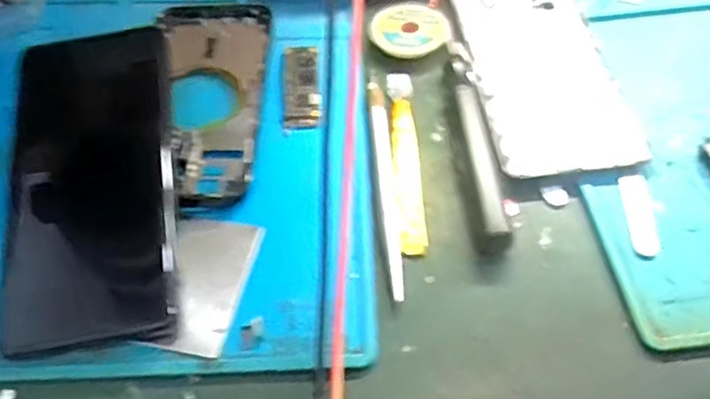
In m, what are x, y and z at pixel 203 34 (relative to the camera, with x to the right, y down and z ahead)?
(-0.090, -0.098, 0.390)

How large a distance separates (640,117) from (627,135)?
16 millimetres

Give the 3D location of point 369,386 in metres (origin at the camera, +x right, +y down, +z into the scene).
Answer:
(0.006, 0.077, 0.267)

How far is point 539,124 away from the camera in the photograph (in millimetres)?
339

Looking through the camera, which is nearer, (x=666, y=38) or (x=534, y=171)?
(x=534, y=171)

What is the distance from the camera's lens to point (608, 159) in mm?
325

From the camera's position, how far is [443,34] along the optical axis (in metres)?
0.381

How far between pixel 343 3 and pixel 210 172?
14.2 cm

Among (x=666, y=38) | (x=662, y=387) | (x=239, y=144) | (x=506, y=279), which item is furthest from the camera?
(x=666, y=38)

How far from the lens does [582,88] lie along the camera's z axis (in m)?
0.355

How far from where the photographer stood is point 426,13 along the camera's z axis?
39.1 centimetres

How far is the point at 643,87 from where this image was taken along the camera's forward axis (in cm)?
35.3

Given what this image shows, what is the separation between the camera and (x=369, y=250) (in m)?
0.302

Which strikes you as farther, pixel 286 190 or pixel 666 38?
pixel 666 38

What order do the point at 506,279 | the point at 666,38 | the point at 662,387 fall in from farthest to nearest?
the point at 666,38
the point at 506,279
the point at 662,387

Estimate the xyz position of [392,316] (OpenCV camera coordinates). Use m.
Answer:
(0.016, 0.051, 0.285)

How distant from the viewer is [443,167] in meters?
0.336

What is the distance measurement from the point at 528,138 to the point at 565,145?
0.060 ft

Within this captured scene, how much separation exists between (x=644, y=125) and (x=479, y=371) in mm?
160

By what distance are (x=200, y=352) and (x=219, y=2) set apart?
23.4cm

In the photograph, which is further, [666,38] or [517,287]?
[666,38]

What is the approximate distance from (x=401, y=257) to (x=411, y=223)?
0.064 ft

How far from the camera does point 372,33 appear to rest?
1.260 ft
